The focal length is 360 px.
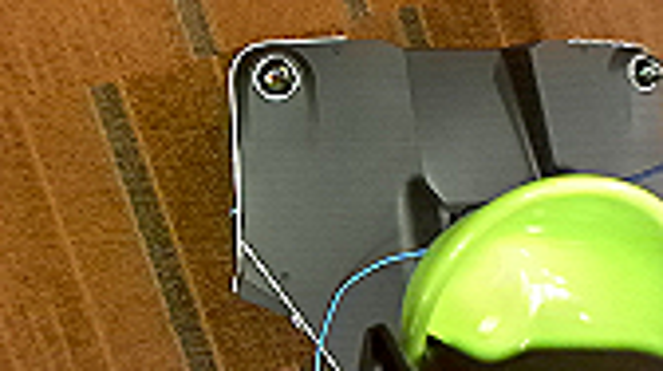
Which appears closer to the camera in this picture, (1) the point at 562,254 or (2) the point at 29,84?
(1) the point at 562,254

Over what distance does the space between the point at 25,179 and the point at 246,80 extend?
505 mm

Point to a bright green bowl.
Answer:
(538, 270)

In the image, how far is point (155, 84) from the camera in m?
0.680

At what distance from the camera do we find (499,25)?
83.0 centimetres

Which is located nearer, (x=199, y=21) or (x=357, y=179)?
(x=357, y=179)

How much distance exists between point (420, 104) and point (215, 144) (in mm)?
406

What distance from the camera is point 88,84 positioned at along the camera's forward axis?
662 millimetres

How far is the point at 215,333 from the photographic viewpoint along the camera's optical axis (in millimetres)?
686

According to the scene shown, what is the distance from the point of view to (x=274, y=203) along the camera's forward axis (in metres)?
0.418

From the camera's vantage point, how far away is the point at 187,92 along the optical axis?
0.689 metres

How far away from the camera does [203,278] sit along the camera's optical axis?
2.247 feet

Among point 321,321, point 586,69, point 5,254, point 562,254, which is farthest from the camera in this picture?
point 5,254

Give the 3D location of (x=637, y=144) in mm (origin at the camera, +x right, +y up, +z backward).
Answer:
(460, 63, -537)

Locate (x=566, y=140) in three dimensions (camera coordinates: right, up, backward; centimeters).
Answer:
(34.0, 6.6, -51.7)

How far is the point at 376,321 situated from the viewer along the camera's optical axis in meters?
0.396

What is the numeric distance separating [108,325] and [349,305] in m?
0.511

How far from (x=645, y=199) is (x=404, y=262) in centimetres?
33.0
